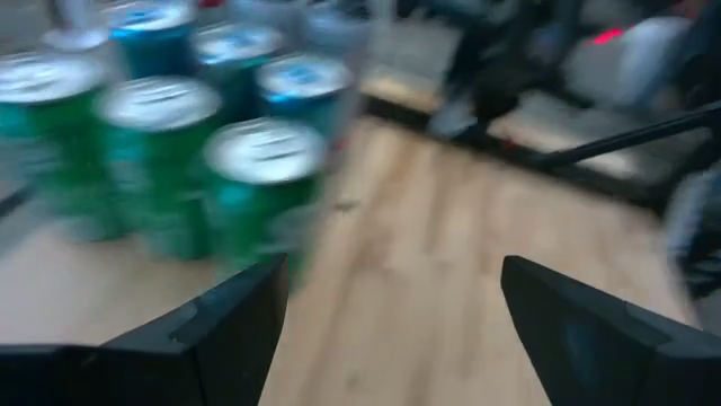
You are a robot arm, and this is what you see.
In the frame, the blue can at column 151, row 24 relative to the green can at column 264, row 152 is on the left.
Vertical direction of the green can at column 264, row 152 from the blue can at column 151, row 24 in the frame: down
